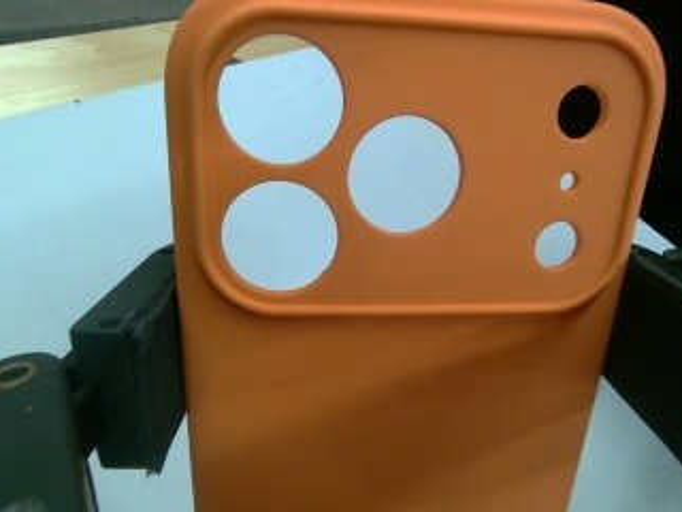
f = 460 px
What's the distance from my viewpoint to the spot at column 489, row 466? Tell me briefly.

3.6 inches.

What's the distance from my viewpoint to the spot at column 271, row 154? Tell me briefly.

14.4 inches.

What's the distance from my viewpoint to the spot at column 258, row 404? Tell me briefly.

3.2 inches.

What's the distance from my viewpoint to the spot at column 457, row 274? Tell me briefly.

3.0 inches.

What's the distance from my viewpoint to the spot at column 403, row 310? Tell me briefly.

3.0 inches.

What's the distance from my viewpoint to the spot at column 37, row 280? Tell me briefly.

9.9 inches.

